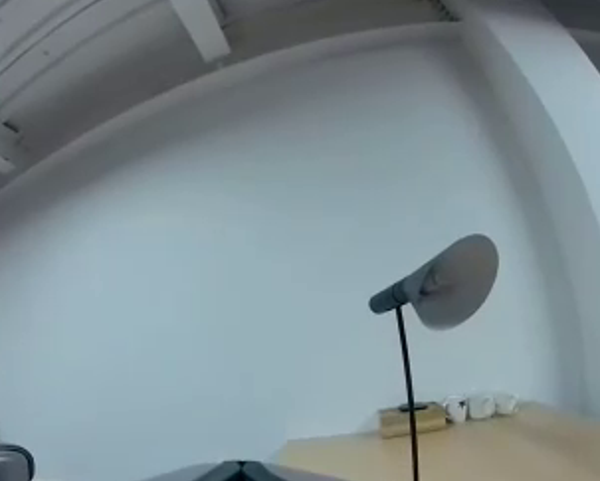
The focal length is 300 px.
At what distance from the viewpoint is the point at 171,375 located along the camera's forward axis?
118.1 centimetres

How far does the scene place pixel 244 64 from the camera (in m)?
1.557

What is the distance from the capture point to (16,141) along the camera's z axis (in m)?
1.705

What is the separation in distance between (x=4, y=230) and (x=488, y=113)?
3114 millimetres

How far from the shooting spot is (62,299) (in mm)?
1390

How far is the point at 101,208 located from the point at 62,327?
73.2 centimetres

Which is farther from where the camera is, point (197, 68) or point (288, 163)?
point (197, 68)

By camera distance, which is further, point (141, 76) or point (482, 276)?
point (141, 76)

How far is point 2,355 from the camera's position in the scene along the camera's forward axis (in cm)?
134.6

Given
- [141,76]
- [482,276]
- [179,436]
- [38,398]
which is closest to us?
[482,276]

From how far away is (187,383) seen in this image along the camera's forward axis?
1.162 m

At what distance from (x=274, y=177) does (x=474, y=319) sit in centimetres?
104.4

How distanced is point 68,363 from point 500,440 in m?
1.994

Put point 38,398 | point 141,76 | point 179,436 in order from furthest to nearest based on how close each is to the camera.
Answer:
point 141,76, point 38,398, point 179,436

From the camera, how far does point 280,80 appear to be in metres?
1.597

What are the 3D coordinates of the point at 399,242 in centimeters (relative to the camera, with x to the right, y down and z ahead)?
(40.6, 0.0, 125.0)

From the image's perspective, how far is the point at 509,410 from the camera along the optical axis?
2.885ft

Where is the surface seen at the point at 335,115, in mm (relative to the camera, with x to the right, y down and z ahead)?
(177, -602, 1478)

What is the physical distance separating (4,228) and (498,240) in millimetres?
3042

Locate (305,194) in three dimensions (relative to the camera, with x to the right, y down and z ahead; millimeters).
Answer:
(27, -202, 1365)

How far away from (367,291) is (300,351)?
0.363 meters

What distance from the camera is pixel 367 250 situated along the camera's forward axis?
1.255 meters
